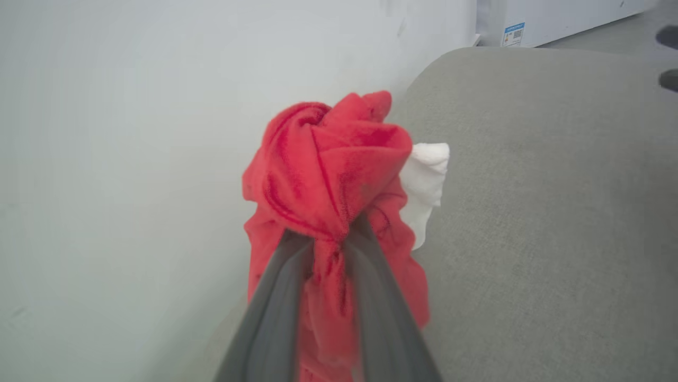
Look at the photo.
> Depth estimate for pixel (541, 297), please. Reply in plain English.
From the lens, pixel (541, 297) is about 24.3 centimetres away.
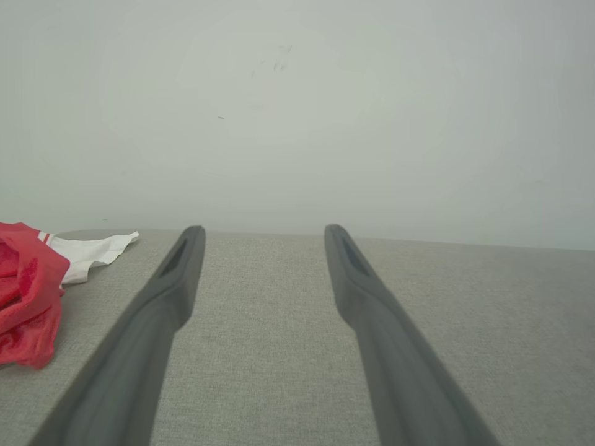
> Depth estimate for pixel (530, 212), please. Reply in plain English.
From the lens, pixel (530, 212) is about 67.0 centimetres away.
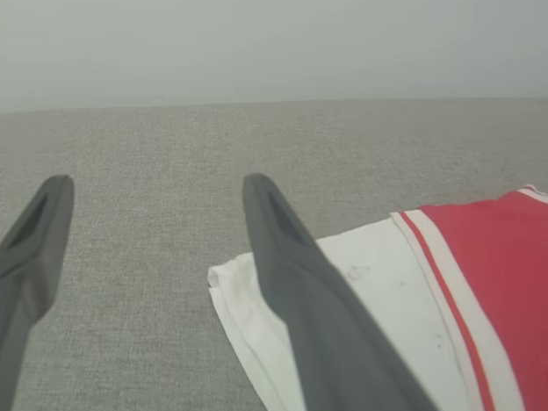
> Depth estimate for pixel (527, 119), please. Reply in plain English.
From the lens, pixel (527, 119) is about 42.7 centimetres away.
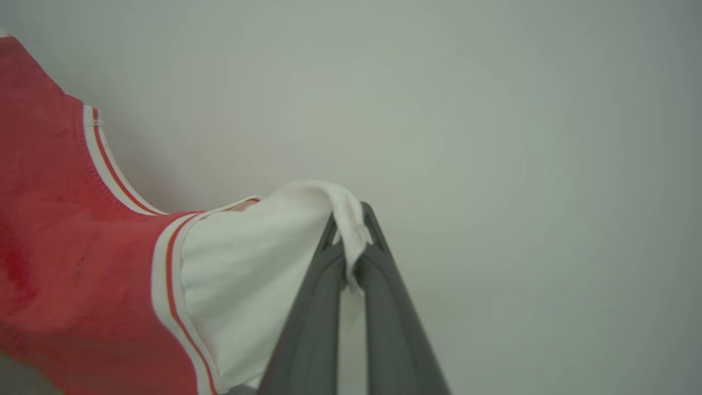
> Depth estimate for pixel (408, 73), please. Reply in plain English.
From the lens, pixel (408, 73) is about 23.6 centimetres away.
